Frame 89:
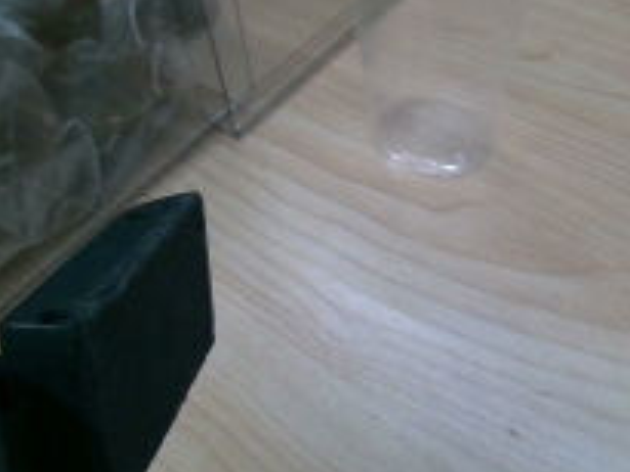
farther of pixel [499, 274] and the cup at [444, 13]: Pixel [499, 274]
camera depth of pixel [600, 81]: 11 in
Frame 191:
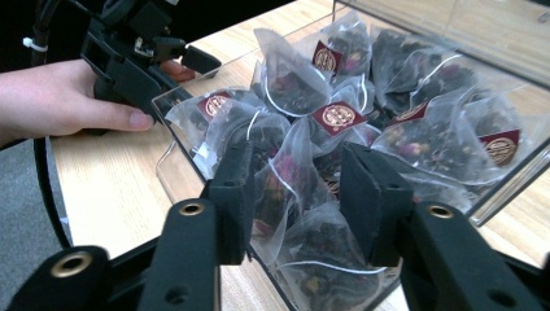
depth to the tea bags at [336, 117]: 5 in
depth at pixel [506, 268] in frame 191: 2 in
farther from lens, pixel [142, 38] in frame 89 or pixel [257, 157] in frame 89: Pixel [257, 157] in frame 89
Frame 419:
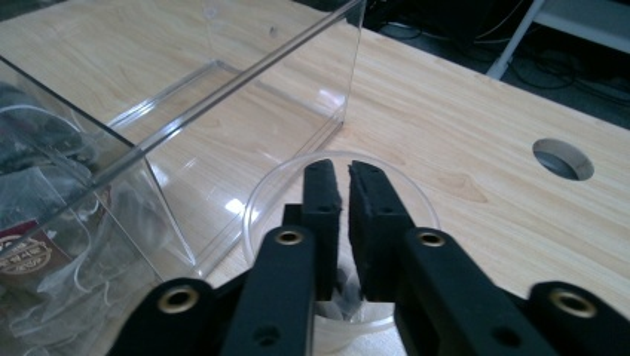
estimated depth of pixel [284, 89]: 7 in
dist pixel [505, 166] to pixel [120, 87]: 14 in
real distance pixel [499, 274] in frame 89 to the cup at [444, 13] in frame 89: 4 in
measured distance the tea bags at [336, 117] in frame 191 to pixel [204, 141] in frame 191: 3 in
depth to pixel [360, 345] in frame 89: 8 in
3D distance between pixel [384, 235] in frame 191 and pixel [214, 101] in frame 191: 5 in
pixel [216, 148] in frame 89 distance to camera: 11 in
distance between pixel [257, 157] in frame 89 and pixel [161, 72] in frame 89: 2 in
